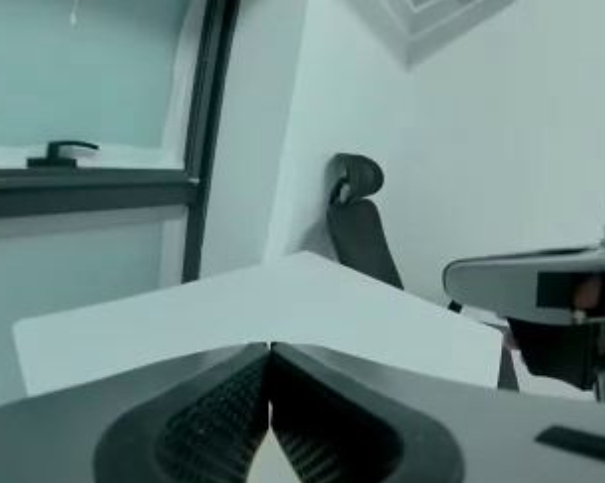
| point 448,156 z-depth | 1.349 metres |
| lens-to-point 333,328 distance | 0.588 metres |
| point 301,46 depth from viewpoint | 0.635 metres |
| point 301,46 / point 333,328 distance | 0.644 metres |
| which nearer point 404,72 vs point 387,14 | point 387,14 |
| point 462,253 camera distance | 1.395 metres |
| point 184,106 range from camera | 0.775 metres |
| distance point 462,253 to point 387,14 | 1.134 metres |
